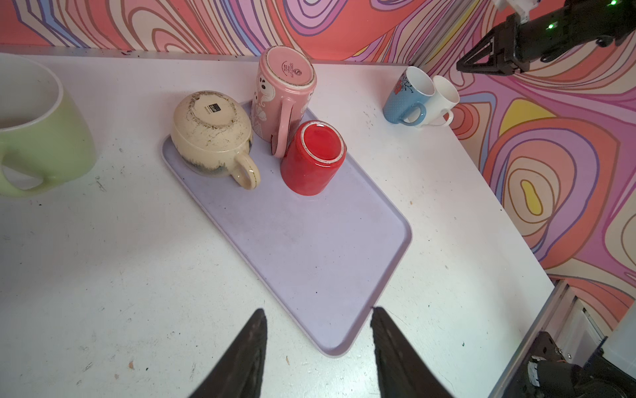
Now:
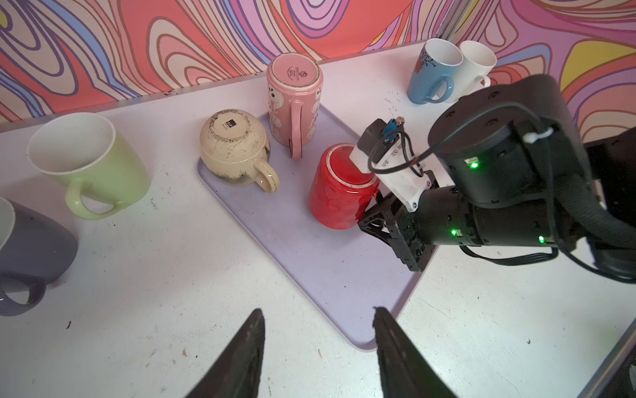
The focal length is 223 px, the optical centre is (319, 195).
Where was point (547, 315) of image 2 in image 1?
[477, 321]
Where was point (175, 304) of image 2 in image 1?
[122, 307]
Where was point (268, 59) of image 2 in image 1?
[252, 44]
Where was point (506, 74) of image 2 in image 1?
[461, 111]
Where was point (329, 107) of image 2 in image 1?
[312, 109]
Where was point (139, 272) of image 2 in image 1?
[74, 266]
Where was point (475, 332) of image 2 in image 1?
[424, 337]
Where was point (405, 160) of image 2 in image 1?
moved
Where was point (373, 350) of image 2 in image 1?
[340, 356]
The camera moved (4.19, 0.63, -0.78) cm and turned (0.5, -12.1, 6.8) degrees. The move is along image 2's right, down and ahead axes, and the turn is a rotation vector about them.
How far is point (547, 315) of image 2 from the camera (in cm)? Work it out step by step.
In image 1: (477, 321)
Lens distortion: small, but non-square pixels can throw off triangulation
Depth: about 35.1 cm
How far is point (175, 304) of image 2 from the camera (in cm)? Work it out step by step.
In image 1: (122, 307)
Lens distortion: small, but non-square pixels can throw off triangulation
Depth: about 28.6 cm
